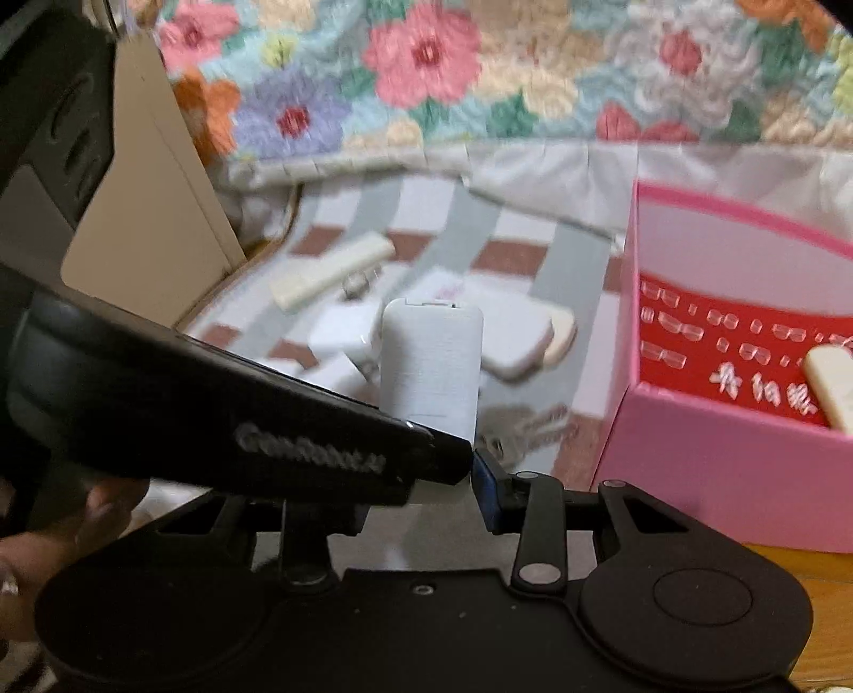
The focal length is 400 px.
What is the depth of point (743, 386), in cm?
20.5
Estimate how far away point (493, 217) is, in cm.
44.2
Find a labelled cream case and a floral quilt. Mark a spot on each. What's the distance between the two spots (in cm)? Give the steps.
Labelled cream case: at (431, 340), depth ≈ 13.6 cm
Floral quilt: at (271, 78), depth ≈ 38.8 cm
Gap in the image plane ≈ 41.8 cm
Depth gap = 38.8 − 13.6 = 25.2 cm
Total distance = √(gap in the image plane² + depth gap²) = √(41.8² + 25.2²) = 48.8 cm
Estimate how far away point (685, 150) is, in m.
0.276
